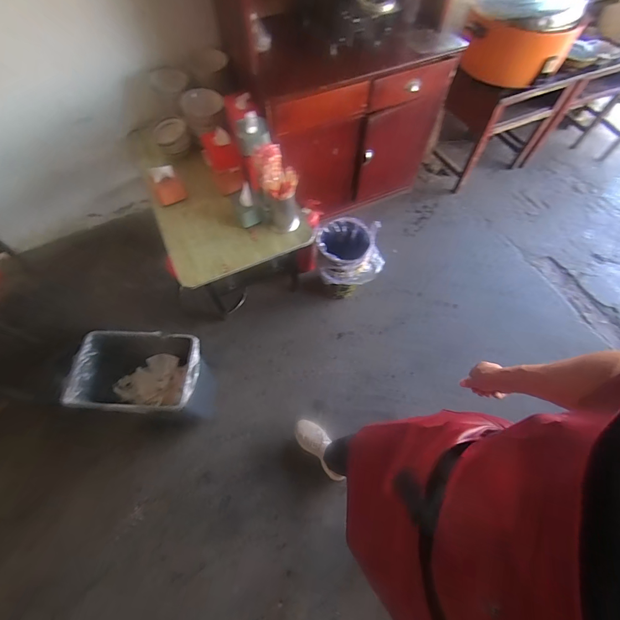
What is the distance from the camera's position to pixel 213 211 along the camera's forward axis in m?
1.267

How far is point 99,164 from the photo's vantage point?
5.152ft

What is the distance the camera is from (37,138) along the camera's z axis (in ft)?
4.478

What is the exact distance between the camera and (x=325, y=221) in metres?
1.405

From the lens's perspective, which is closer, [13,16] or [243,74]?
[13,16]

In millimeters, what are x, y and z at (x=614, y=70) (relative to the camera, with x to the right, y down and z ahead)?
(1466, -1152, 1560)

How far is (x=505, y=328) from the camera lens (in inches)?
59.24

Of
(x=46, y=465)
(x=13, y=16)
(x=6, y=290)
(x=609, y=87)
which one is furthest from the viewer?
(x=609, y=87)

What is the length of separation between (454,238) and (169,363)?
1.516 metres

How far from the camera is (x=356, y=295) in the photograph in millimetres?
1585

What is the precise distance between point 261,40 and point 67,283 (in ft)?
4.408

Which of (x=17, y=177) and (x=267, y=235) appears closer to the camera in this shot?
(x=267, y=235)

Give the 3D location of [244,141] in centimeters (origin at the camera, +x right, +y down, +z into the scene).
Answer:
(-23.8, -61.6, 118.5)

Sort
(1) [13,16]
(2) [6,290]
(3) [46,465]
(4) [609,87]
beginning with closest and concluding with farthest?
(3) [46,465] → (1) [13,16] → (2) [6,290] → (4) [609,87]

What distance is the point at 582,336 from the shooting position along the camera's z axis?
146.0cm

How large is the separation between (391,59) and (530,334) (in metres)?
1.332

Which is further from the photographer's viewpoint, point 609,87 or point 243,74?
point 609,87

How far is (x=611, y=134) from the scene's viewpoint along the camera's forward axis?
6.017 ft

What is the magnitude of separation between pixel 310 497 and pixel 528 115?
6.708ft

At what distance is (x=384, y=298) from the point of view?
1581 mm

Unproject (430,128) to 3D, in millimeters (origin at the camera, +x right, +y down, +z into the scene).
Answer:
(627, -947, 1688)

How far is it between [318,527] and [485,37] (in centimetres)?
192.6

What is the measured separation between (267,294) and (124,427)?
77.9cm
